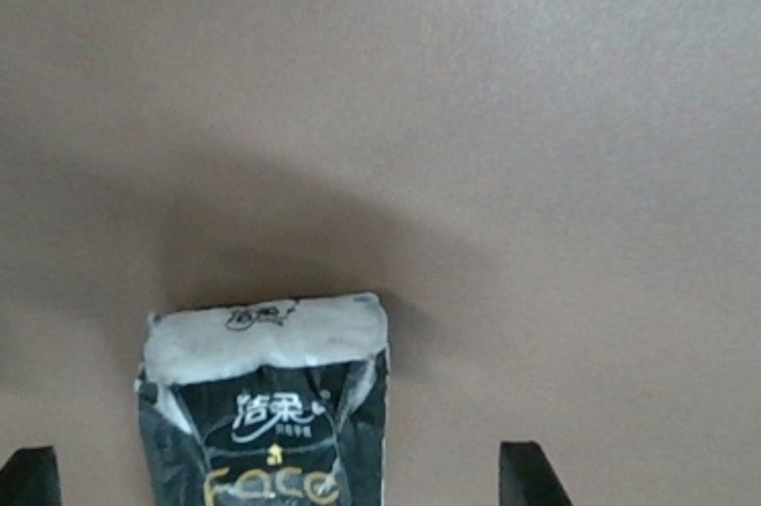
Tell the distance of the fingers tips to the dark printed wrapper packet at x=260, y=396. 1.5 centimeters
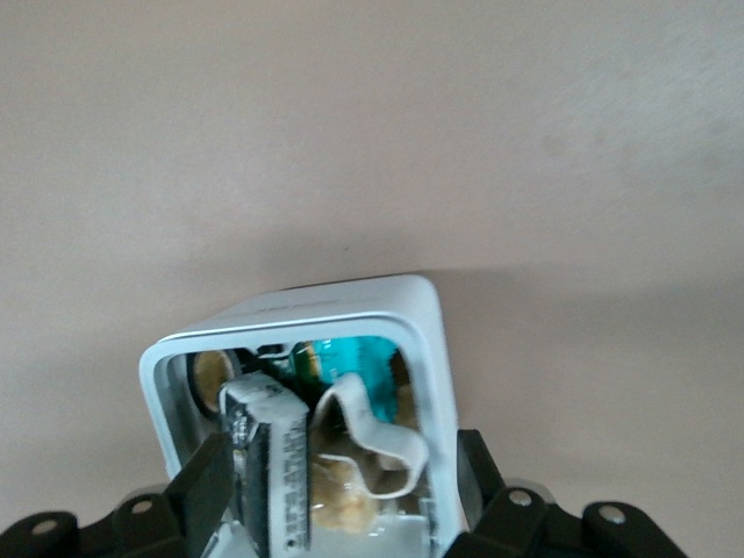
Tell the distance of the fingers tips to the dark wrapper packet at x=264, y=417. 5.1 centimeters
